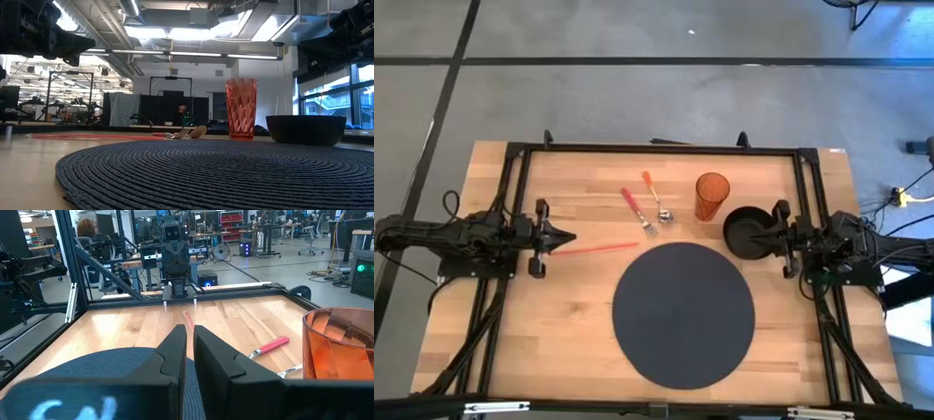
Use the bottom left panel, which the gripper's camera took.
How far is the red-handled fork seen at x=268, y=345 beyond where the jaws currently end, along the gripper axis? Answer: Estimated 28.8 cm.
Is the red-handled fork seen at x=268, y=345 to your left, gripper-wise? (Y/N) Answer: N
